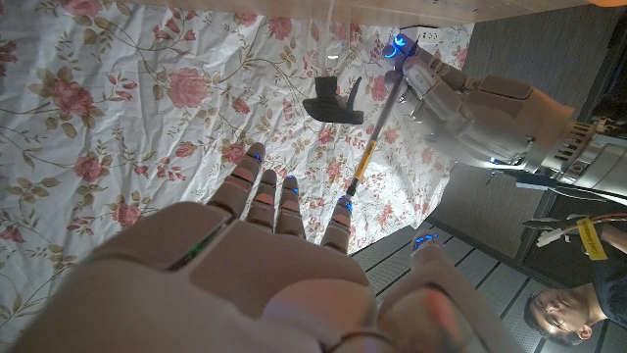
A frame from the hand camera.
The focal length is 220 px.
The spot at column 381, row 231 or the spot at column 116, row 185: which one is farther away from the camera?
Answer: It's the spot at column 381, row 231.
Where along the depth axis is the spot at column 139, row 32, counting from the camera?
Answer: The depth is 0.422m.
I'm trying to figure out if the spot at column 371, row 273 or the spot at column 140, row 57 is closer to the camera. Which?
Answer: The nearer one is the spot at column 140, row 57.
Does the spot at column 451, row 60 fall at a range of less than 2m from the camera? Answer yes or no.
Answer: yes
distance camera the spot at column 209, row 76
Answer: Somewhere near 0.507m.
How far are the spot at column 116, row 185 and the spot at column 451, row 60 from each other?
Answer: Close to 1.184m.
